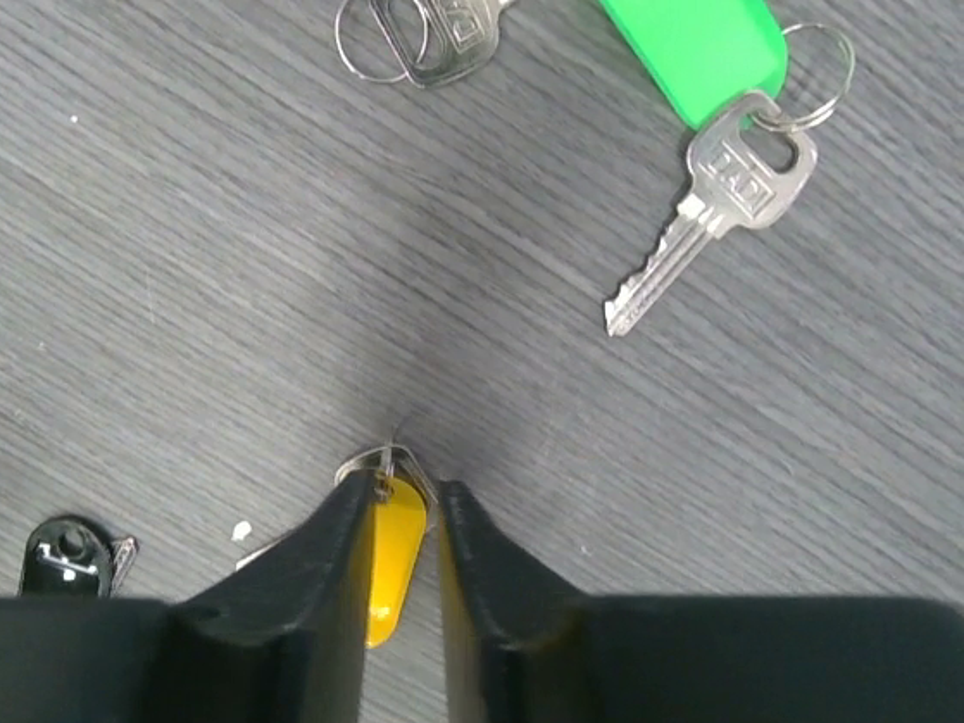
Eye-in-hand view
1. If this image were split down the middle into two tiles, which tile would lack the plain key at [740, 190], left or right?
left
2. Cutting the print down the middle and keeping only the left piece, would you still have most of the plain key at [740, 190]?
no
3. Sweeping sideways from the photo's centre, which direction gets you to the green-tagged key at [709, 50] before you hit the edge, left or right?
right
